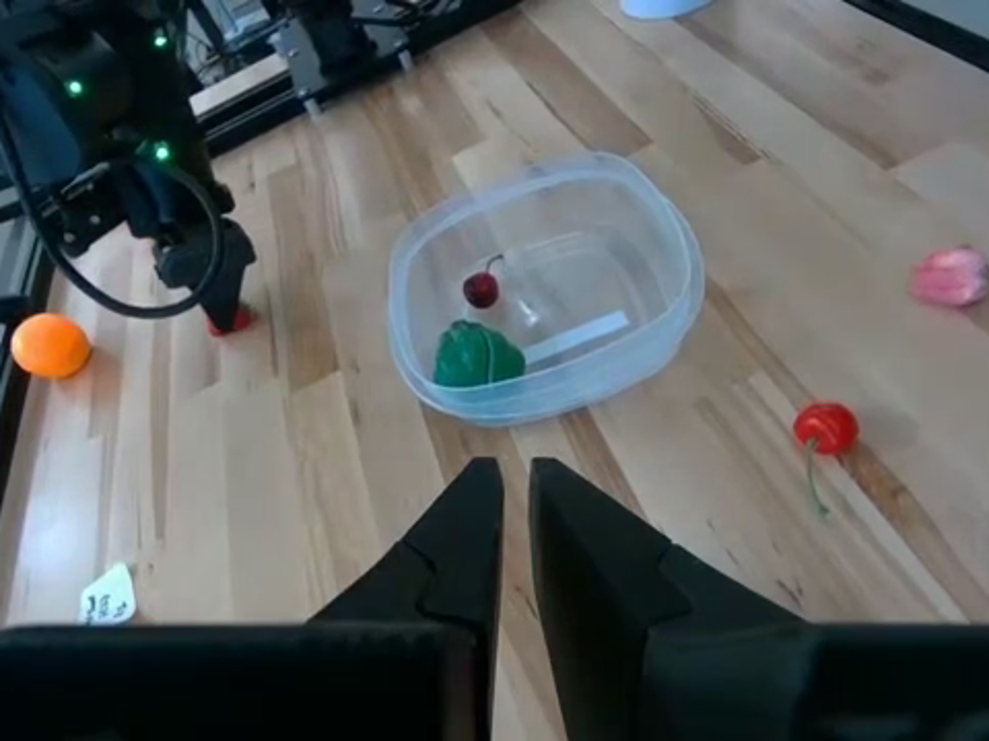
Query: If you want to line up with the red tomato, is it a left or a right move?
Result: Right!
